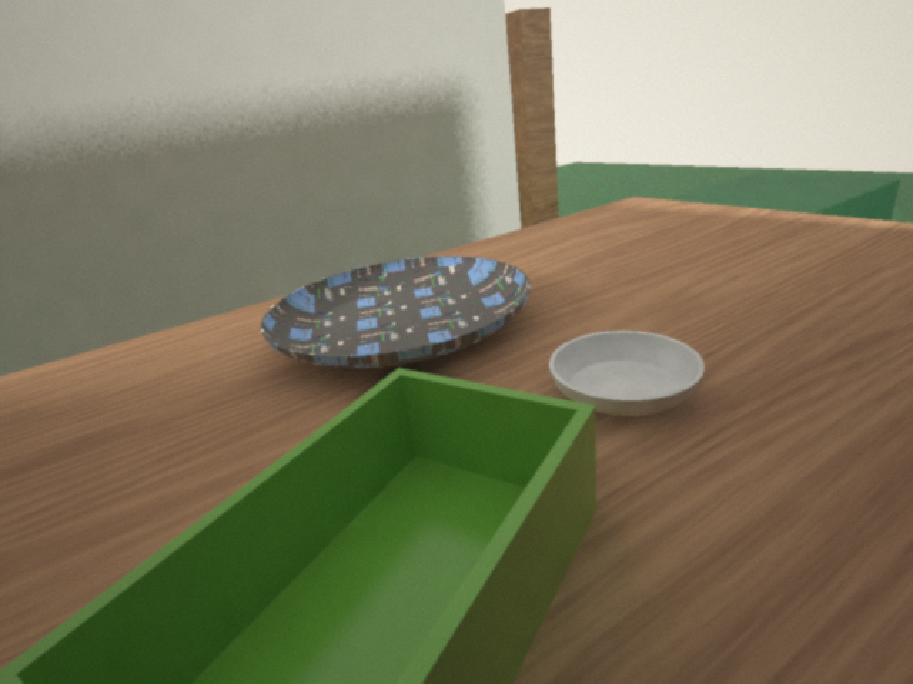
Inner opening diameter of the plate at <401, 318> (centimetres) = 22.7 centimetres
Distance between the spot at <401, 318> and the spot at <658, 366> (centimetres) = 22.2 centimetres
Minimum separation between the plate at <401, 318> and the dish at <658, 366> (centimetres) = 5.0 centimetres
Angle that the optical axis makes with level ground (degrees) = 25°
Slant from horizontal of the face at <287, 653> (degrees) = 0°
